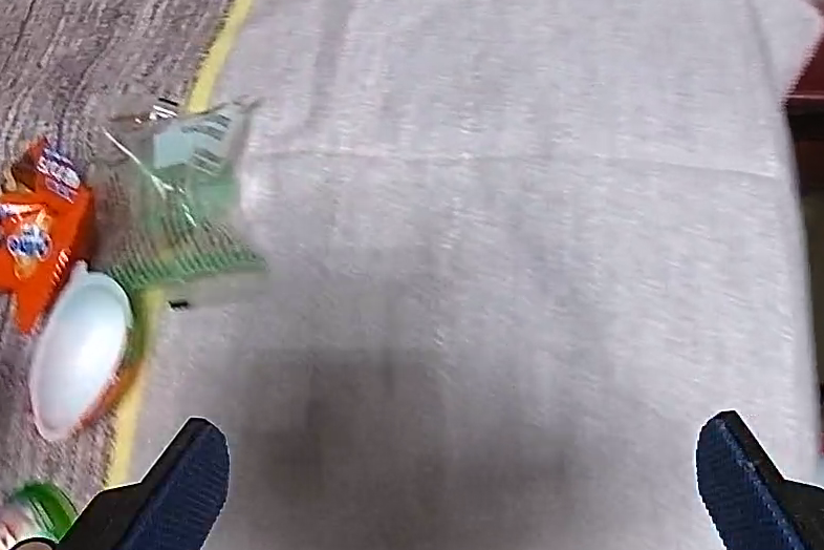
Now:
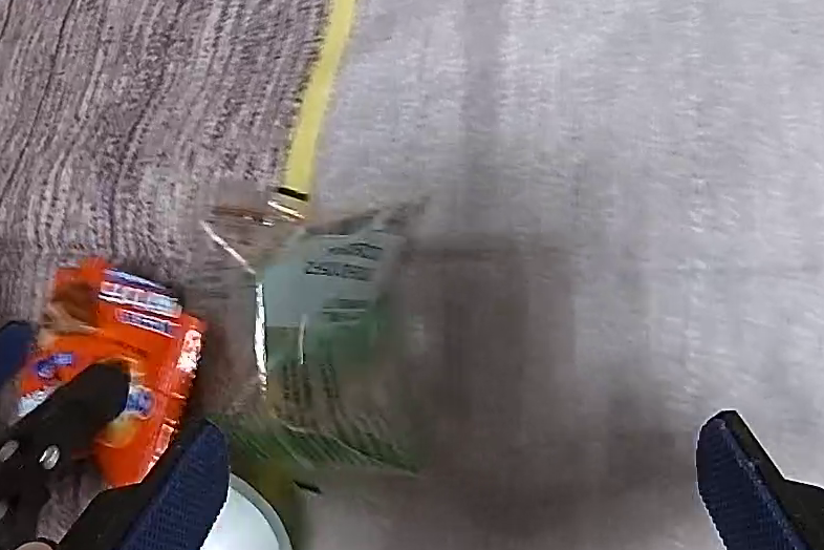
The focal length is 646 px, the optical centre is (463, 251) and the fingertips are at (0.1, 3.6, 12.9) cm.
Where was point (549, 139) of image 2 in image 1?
[371, 77]
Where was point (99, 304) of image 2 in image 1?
[36, 173]
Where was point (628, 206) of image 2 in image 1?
[418, 117]
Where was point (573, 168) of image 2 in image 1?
[384, 95]
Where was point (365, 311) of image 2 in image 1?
[218, 164]
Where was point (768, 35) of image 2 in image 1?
[536, 15]
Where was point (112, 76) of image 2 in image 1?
[71, 37]
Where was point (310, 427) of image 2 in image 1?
[180, 256]
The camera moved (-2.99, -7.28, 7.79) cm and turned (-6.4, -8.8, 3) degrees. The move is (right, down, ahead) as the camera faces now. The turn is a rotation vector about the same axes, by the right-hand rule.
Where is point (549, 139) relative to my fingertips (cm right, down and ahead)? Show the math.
Same point in image 1: (371, 77)
Lens distortion: small
Corrected for the turn = (371, 77) rotated by (6.4, 8.8, -3) degrees = (458, 2)
Parallax in y = 2 − 139 = -137 px
Pixels from centre = 2 − 251 = -249 px
Depth = (focal length × move down − pixels from centre × move ahead) / parallax = (646 × (-7.28) − (-249) × 7.79) / (-137) = (-4702.88 − (-1939.71)) / (-137) = -2763.17 / (-137) = 20.2 cm
Right of the camera = (x − centre x) × depth / focal length = (549 − 463) × 20.2 / 646 = 2.7 cm
Down from the camera = (y − centre y) × depth / focal length = (139 − 251) × 20.2 / 646 = -3.5 cm
From the fingertips = (right, down, depth) − fingertips = (2.7, -3.5, 20.2) − (0.1, 3.6, 12.9) = (2.6, -7.1, 7.3) cm
Between the fingers? no
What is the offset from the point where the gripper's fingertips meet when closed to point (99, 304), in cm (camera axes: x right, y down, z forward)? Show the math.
Same point in image 1: (36, 173)
Lens distortion: too large to triangulate
Depth ≈ 18.5 cm
Right of the camera ≈ -11.8 cm
Down from the camera ≈ 1.7 cm
From the fingertips = (right, down, depth) − fingertips = (-11.8, 1.7, 18.5) − (0.1, 3.6, 12.9) = (-11.9, -1.9, 5.6) cm
Between the fingers? no
